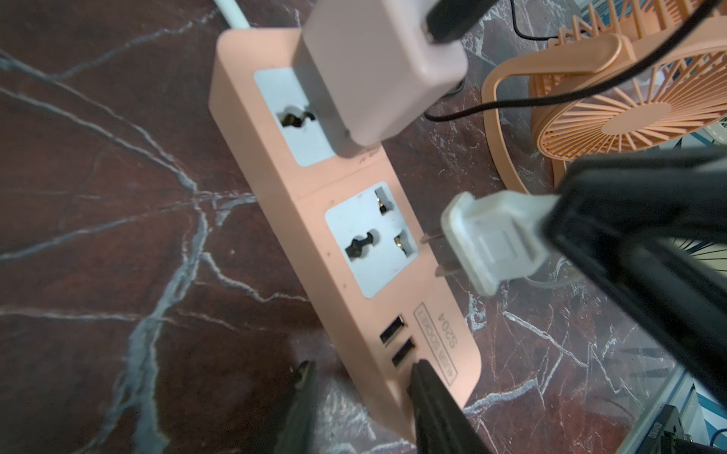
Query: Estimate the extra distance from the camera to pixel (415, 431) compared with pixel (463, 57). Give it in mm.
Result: 20 mm.
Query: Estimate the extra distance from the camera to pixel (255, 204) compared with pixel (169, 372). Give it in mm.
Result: 25 mm.
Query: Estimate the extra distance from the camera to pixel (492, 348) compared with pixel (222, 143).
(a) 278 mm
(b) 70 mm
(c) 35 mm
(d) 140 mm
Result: (b) 70 mm
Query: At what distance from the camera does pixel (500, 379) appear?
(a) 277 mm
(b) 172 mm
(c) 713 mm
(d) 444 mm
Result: (b) 172 mm
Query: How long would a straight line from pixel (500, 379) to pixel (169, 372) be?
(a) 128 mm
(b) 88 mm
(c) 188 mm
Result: (c) 188 mm
